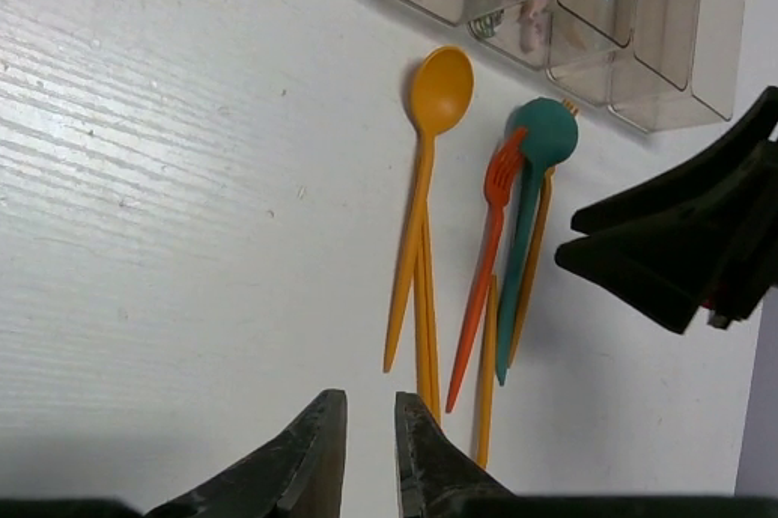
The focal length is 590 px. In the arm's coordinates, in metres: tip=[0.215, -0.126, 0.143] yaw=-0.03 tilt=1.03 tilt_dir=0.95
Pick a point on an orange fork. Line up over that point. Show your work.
Orange fork: pixel (507, 163)
Spot straight below the gripper: (164, 358)
Error right in the image ≈ 0.209 m
Error up in the image ≈ 0.105 m
Image right, in the arm's axes = (cos(yaw), sin(yaw)) = (cos(-0.03), sin(-0.03)) = (1.000, -0.030)
Image up, in the arm's axes = (-sin(yaw), cos(yaw)) = (0.030, 1.000)
Move = error right × image right + error up × image up = 0.209 × (1.000, -0.030) + 0.105 × (0.030, 1.000) = (0.212, 0.099) m
Goal = tip + move = (0.215, -0.126) + (0.212, 0.099) = (0.427, -0.027) m
Length of the move = √(0.212² + 0.099²) = 0.234 m
Lined up to begin with (within 0.02 m)? 0.234 ≥ 0.02, so no
